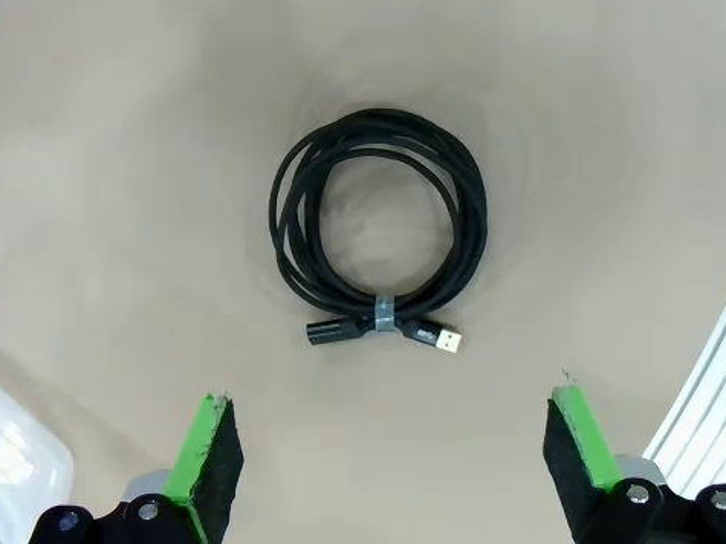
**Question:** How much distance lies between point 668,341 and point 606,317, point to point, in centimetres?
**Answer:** I'd say 5.0 cm.

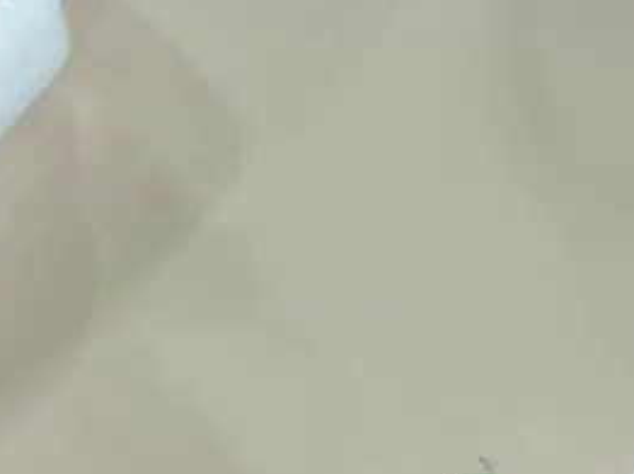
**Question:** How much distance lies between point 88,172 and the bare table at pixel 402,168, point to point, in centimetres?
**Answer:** I'd say 15.9 cm.

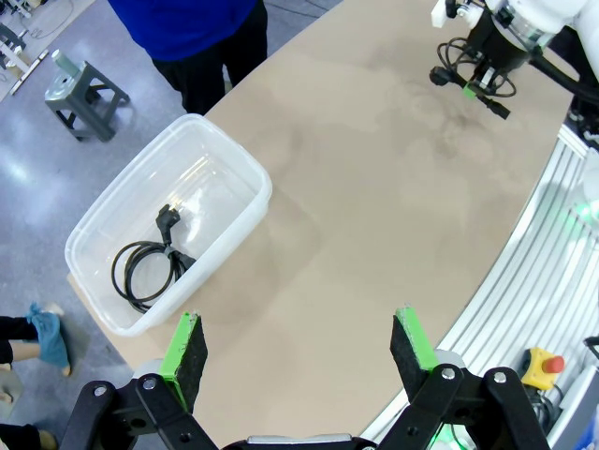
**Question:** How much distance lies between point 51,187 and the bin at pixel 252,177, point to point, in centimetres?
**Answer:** I'd say 191.2 cm.

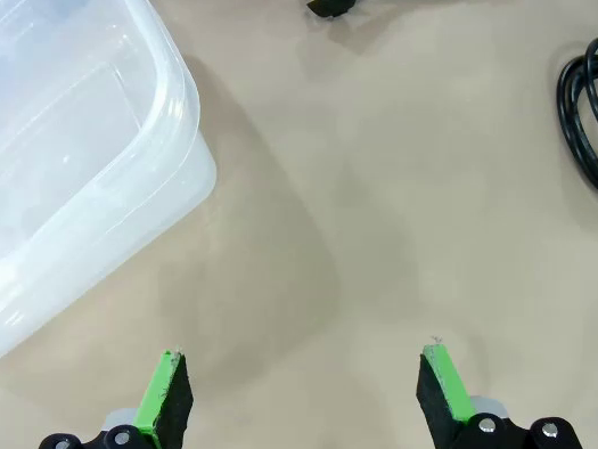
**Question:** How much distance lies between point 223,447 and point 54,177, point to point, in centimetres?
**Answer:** I'd say 22.9 cm.

